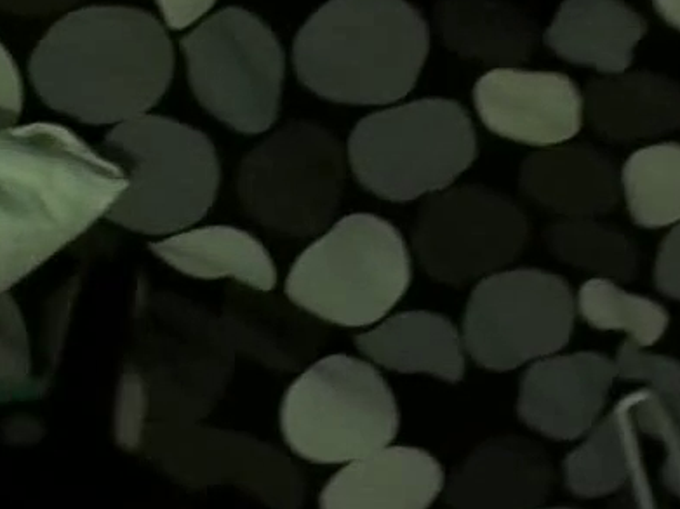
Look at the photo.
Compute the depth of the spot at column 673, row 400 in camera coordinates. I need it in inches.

It's 24.3 in away.

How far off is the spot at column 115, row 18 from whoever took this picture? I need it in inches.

The spot at column 115, row 18 sits about 18.8 in away.

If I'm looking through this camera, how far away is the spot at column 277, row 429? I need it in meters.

Estimated at 0.585 m.

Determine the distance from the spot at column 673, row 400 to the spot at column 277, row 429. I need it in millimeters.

It's about 188 mm.

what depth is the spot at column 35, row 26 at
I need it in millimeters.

That's 474 mm.

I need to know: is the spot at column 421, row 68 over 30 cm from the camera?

yes

